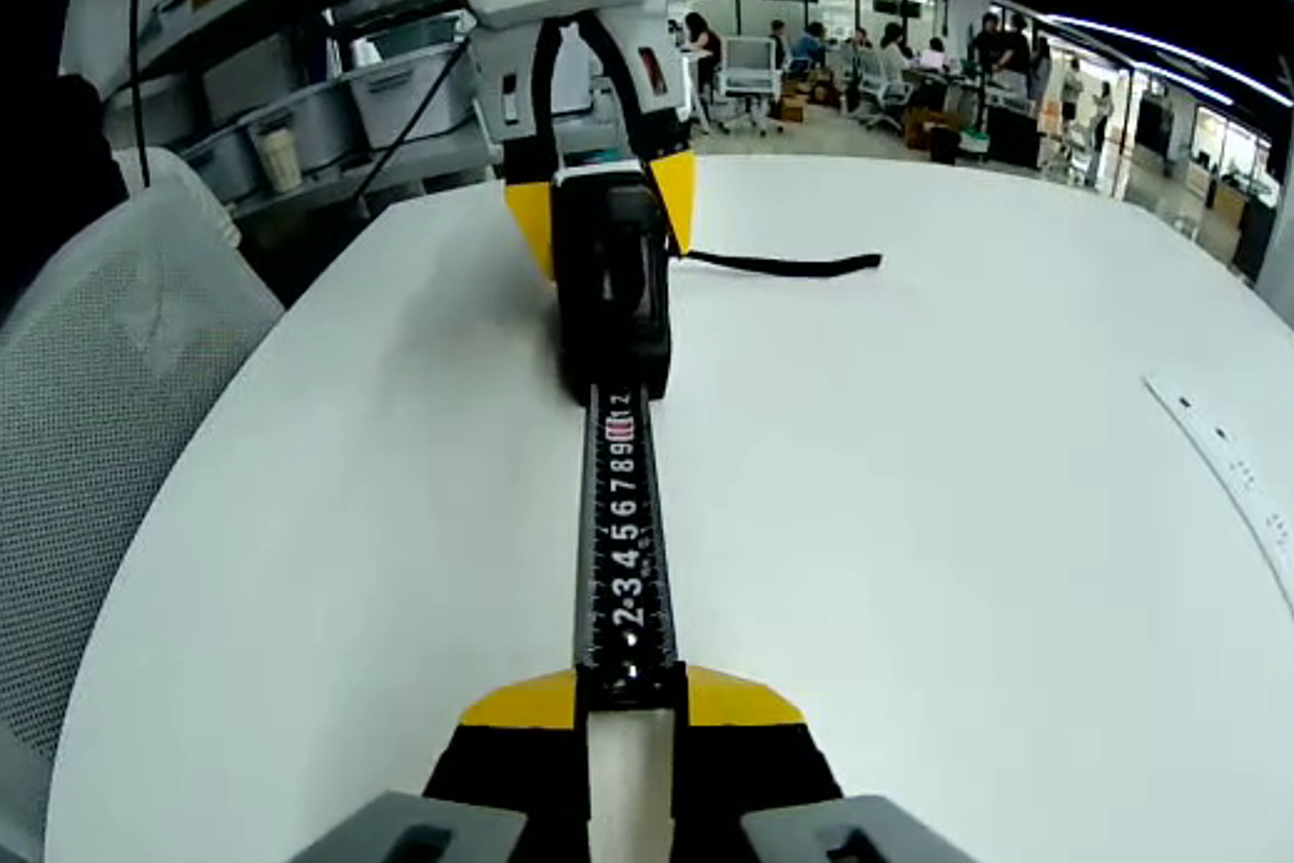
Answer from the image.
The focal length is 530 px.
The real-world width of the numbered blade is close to 0.023 m.
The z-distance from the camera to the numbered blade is 0.128 m.
